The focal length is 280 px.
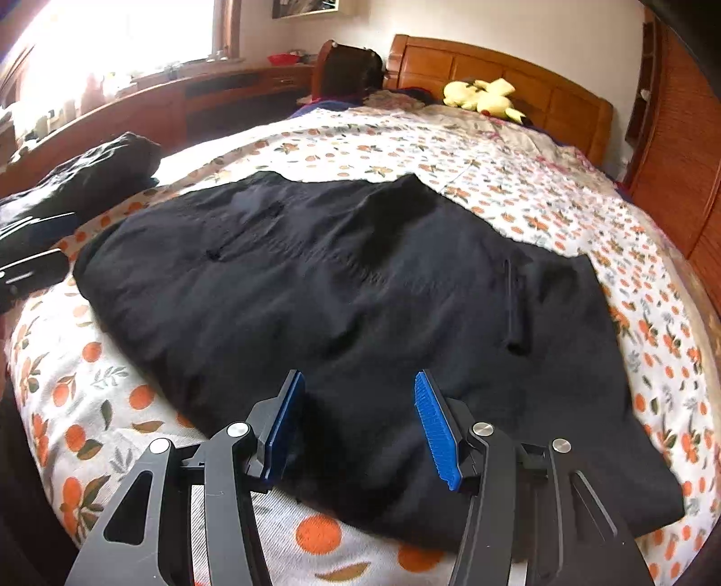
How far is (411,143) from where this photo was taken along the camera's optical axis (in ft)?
2.000

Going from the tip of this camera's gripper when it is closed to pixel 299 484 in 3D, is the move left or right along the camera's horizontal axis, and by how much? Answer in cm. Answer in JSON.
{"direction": "left", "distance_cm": 2.9}

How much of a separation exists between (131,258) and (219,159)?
0.359m

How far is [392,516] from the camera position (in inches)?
3.73

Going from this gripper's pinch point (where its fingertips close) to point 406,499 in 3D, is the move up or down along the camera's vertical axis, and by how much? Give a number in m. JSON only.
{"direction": "down", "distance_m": 0.047}

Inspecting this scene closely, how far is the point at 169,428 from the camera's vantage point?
0.124m

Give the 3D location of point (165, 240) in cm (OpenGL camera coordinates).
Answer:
(-15.9, 5.3, -17.9)

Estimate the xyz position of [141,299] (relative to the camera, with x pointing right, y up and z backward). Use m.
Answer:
(-0.144, 0.005, -0.140)

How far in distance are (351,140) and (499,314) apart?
1.889ft

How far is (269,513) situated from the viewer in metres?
0.101

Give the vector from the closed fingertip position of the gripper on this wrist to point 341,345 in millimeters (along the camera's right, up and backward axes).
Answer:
(-11, 16, -13)

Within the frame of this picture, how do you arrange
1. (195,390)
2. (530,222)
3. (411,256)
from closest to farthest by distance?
1. (195,390)
2. (411,256)
3. (530,222)

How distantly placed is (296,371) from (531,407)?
12.6 centimetres

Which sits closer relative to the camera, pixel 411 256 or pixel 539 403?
pixel 539 403

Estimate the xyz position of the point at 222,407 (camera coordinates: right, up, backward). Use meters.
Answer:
(-0.067, -0.049, -0.116)

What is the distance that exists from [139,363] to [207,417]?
63 mm

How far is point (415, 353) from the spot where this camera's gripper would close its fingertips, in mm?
33

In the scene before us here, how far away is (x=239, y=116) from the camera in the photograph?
1.109 m

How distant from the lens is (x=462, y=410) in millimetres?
89

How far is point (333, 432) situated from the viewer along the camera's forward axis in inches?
4.60

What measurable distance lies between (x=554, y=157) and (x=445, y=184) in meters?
1.047

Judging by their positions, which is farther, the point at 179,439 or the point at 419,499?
the point at 179,439

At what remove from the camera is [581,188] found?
63.5cm

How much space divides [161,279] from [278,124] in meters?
0.875

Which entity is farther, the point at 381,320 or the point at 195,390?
the point at 381,320

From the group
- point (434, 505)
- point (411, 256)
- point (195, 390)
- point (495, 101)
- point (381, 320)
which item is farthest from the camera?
point (495, 101)

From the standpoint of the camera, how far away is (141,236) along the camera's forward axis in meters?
0.174
